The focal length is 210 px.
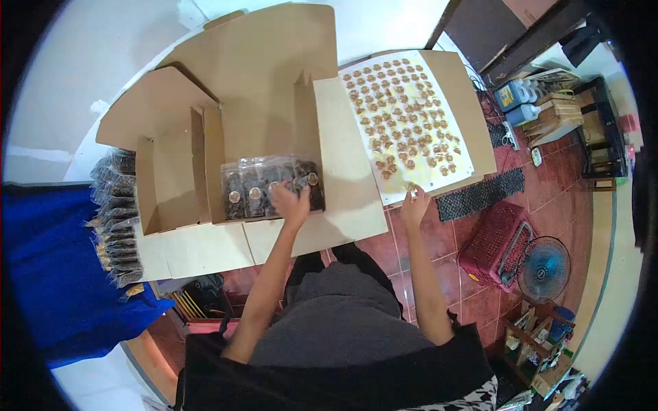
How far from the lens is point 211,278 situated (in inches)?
49.93

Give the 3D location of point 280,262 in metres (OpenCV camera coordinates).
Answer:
(-0.087, 0.117, 0.373)

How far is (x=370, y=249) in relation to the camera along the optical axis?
48.51 inches

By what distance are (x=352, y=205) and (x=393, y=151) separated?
0.204 metres

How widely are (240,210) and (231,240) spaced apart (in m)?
0.119

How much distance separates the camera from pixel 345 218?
60.3 centimetres

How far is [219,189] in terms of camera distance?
57.8 cm

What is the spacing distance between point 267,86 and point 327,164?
1.058 ft

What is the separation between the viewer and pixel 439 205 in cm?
117.8

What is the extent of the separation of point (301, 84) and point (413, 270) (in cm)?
58.8

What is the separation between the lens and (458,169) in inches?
22.68

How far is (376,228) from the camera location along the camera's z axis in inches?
23.65

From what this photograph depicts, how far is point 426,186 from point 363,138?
0.774 feet

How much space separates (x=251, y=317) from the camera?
0.289 metres

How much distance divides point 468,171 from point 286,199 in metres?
0.573

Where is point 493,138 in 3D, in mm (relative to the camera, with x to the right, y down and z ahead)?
(1244, -457, 1171)

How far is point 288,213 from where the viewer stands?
43.9cm

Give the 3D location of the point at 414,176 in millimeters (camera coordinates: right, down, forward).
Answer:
(255, -69, 586)

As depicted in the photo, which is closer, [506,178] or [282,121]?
[282,121]
